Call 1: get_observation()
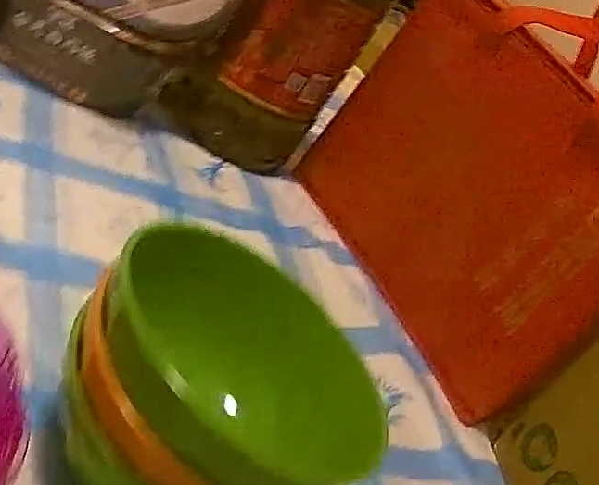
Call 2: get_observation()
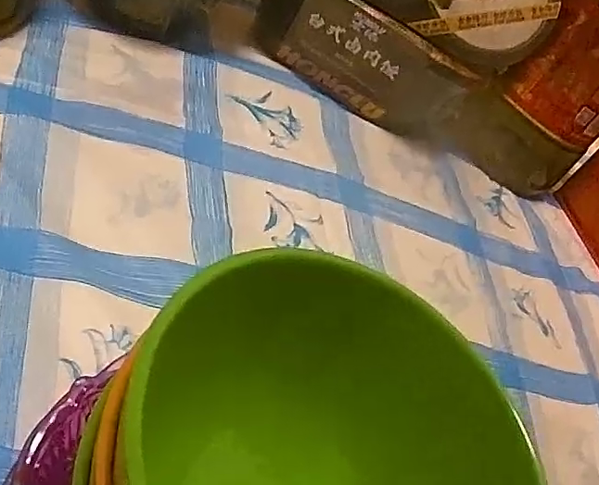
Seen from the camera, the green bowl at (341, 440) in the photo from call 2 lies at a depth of 244 mm.
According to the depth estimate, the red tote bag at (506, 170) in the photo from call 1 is 586 mm from the camera.
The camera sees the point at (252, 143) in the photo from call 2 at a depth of 475 mm.
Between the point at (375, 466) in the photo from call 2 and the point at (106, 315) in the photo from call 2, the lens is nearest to the point at (375, 466) in the photo from call 2.
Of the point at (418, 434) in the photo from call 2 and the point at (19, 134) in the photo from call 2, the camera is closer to the point at (418, 434) in the photo from call 2.
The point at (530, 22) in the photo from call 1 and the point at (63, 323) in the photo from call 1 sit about 471 mm from each other.
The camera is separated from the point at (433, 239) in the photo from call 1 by 635 mm.
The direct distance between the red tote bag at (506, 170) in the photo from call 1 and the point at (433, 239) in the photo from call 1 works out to 97 mm.
